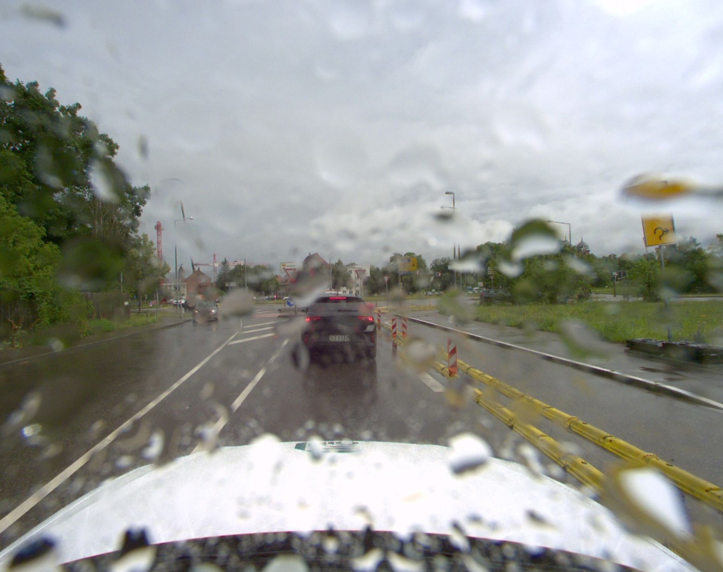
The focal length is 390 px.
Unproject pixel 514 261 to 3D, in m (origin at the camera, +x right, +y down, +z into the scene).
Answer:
(11.13, -1.79, 30.47)

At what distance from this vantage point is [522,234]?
31.9 m

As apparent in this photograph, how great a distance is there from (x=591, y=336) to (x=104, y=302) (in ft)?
72.0

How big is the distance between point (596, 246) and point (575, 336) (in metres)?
4.08

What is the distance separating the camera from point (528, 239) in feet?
106

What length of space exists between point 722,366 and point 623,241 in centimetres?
276

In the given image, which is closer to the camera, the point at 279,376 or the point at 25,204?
the point at 279,376

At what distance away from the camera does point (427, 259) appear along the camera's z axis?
31.8 meters

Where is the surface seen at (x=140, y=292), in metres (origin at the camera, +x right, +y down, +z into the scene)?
(-23.82, 0.73, 39.43)

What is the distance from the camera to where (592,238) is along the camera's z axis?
8971mm

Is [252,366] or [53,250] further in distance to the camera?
[53,250]

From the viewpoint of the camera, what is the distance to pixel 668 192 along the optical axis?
8.63 m

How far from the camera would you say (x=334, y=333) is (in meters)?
8.58

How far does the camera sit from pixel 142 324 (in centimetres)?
2279

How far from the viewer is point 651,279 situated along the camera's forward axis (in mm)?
31275

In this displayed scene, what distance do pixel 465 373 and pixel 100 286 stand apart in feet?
70.3

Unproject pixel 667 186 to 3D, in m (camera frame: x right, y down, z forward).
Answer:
(6.16, -2.01, 8.74)

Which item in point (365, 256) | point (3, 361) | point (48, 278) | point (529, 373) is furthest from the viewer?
point (365, 256)

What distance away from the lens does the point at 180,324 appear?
24.9 metres

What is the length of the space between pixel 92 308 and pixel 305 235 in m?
17.5

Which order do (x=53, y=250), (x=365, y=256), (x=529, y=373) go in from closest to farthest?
(x=529, y=373)
(x=53, y=250)
(x=365, y=256)

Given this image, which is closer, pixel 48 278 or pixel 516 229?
pixel 48 278

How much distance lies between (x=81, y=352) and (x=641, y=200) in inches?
740
